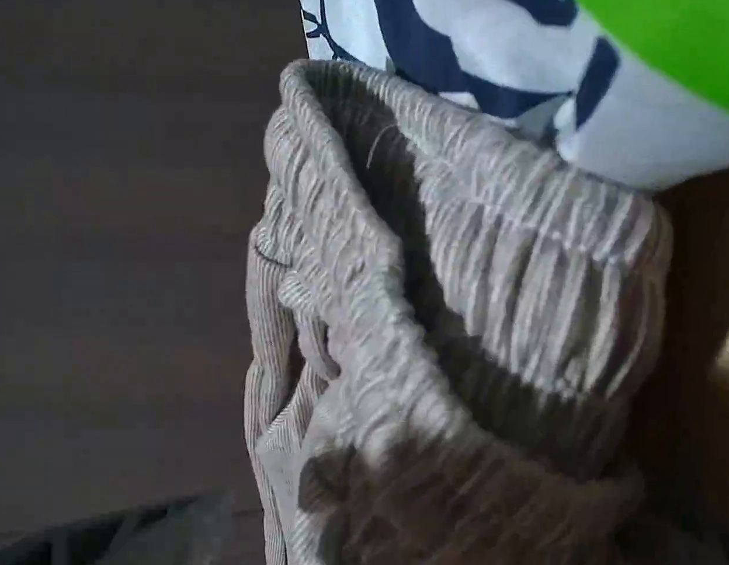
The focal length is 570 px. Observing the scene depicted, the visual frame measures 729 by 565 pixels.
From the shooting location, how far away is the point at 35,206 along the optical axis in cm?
76.7

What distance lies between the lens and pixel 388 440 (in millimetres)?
86

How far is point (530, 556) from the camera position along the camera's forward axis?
8.1cm

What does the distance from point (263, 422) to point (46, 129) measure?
27.20 inches

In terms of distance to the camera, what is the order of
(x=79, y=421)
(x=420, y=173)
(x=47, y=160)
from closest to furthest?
(x=420, y=173) → (x=47, y=160) → (x=79, y=421)

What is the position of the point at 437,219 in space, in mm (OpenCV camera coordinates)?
(12, -11, 96)

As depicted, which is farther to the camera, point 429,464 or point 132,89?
point 132,89

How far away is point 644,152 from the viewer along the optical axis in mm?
64

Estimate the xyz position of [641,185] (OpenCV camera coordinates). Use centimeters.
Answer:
(3.8, -1.4, 7.5)

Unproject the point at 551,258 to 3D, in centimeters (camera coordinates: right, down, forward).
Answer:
(2.6, -0.4, 7.8)

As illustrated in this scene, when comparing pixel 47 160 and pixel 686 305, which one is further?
pixel 47 160

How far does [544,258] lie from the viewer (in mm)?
79

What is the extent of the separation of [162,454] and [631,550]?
0.914 metres

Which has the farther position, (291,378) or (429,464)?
(291,378)

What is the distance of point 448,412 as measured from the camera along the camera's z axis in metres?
0.080

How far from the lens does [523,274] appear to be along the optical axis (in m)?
0.081

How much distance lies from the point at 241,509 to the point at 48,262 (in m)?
0.494

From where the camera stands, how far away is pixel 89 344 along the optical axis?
82.6cm

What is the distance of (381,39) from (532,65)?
0.065 metres

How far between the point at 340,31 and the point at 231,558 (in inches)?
38.80

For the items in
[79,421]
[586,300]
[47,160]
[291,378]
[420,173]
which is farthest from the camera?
[79,421]

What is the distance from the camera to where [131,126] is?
78.0 centimetres

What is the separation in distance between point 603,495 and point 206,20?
83.2 centimetres
